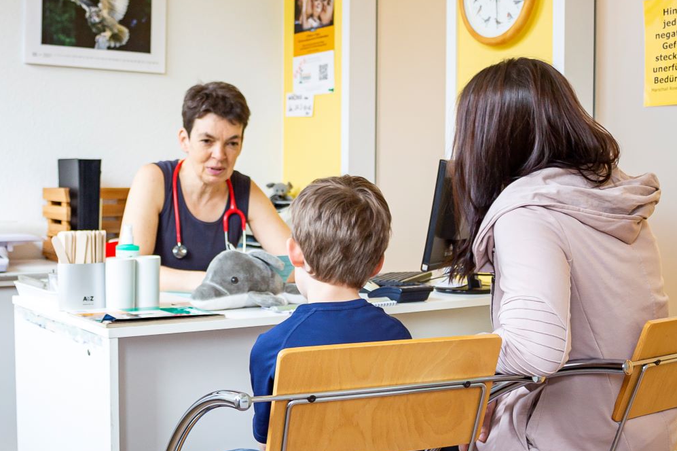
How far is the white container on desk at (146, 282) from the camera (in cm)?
208.8
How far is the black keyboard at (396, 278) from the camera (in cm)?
243.6
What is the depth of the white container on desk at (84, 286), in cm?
208.4
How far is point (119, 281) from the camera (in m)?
2.049
